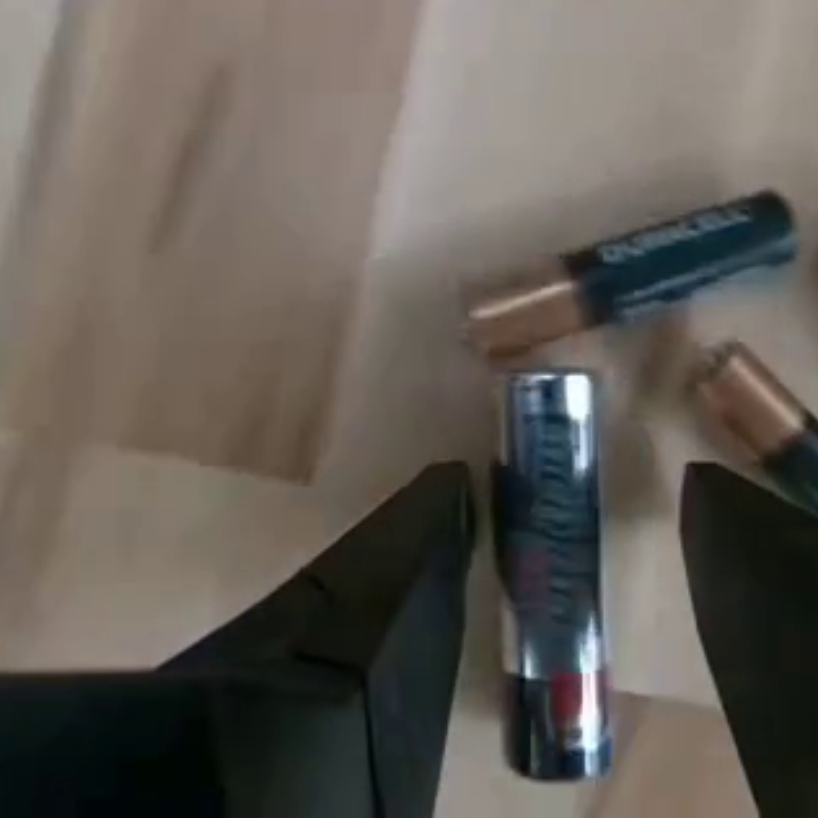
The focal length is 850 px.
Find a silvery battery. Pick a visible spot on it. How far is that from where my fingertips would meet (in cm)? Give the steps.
Where the fingertips would meet: at (585, 497), depth ≈ 10.9 cm
Silvery battery: at (550, 506), depth ≈ 10.2 cm
Forward = object depth - fingertip depth = 10.2 - 10.9 = -0.7 cm
Right of the fingertips ≈ -0.5 cm
Down from the fingertips ≈ 0.0 cm
Distance = √(forward² + right² + down²) = √((-0.7)² + (-0.5)² + 0.0²) = 0.9 cm
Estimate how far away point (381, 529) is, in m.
0.08
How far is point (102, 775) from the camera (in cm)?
3.5
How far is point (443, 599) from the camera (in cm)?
8.4
